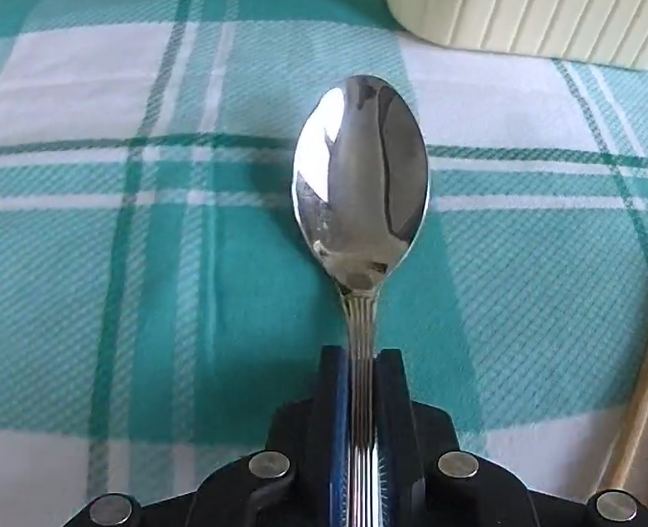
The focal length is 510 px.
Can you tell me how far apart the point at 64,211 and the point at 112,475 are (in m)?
0.083

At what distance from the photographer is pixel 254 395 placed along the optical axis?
125 mm

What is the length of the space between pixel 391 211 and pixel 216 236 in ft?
0.169

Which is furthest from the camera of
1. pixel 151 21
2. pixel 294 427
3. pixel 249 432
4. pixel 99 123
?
pixel 151 21

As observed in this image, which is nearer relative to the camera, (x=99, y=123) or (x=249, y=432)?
(x=249, y=432)

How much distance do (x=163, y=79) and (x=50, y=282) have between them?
0.302ft

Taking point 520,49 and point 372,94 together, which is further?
point 520,49

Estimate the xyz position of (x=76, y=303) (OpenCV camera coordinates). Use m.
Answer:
(-0.070, 0.012, 0.132)

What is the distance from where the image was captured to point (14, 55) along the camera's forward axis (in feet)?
0.616

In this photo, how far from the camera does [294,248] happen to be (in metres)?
0.148

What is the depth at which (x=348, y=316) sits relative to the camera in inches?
5.32

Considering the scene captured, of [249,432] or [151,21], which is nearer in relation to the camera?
[249,432]

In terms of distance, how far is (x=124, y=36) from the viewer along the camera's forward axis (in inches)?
7.72

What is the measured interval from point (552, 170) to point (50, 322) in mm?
175

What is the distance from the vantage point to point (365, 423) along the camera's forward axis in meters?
0.116

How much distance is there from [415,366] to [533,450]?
4.0 cm

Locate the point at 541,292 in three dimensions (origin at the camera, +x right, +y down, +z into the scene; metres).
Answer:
(0.066, 0.009, 0.147)

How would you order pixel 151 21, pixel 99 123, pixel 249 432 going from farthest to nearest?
pixel 151 21 > pixel 99 123 > pixel 249 432

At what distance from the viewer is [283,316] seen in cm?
13.6

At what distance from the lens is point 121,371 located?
0.406ft

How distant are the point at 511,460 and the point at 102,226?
0.134m

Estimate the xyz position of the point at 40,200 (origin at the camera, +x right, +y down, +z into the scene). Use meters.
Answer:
(-0.093, -0.019, 0.149)

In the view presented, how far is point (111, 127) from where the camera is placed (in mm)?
167
